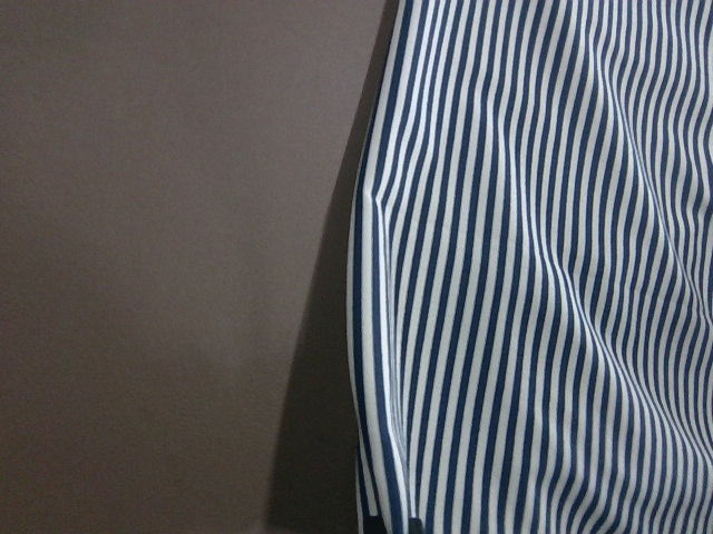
**From the camera, how far is the point at x=560, y=388, in inches? Leave out the unit.**
8.1

**From the camera, how far is the point at x=521, y=478, in inches? Leave out the unit.**
7.7

**From the camera, how far is the point at x=363, y=116, in inches? Leave out the unit.**
7.6

**From the camera, how far is the point at x=291, y=355, in inches? Leave out the unit.**
6.7

**From the camera, how far is the point at x=596, y=373, in inches? Leave out the unit.**
8.3

